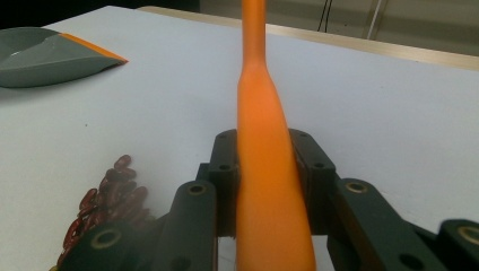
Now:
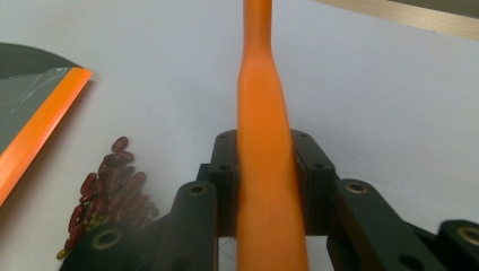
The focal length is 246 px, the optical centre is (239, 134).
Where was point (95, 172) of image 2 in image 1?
[96, 187]
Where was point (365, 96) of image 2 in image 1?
[361, 114]
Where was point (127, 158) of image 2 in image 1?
[129, 175]
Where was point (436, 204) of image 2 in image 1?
[447, 210]
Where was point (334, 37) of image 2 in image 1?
[327, 68]
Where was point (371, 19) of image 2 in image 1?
[358, 53]
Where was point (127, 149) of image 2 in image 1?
[129, 166]
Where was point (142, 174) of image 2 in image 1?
[144, 189]
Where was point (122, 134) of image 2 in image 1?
[125, 153]
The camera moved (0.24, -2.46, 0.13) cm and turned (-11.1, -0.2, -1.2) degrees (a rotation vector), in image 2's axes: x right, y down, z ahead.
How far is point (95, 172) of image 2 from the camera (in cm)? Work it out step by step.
Match in image 1: (96, 187)
Lens distortion: small
Without the rotation = (96, 187) rotated by (11.1, 0.2, 1.2) degrees = (100, 136)
Disparity in y = 136 - 172 = -36 px
Pixels from centre = 136 - 134 = 2 px
Depth = (focal length * move down - pixels from centre * move ahead) / disparity = (246 * (-2.46) - 2 * 0.13) / (-36) = (-605.16 - 0.26) / (-36) = -605.42 / (-36) = 16.8 cm
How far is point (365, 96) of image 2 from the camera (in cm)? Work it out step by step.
Match in image 1: (361, 114)
Lens distortion: small
Without the rotation = (361, 114) rotated by (11.1, 0.2, 1.2) degrees = (367, 67)
Disparity in y = 67 - 96 = -29 px
Pixels from centre = 67 - 134 = -67 px
Depth = (focal length * move down - pixels from centre * move ahead) / disparity = (246 * (-2.46) - (-67) * 0.13) / (-29) = (-605.16 - (-8.71)) / (-29) = -596.45 / (-29) = 20.6 cm
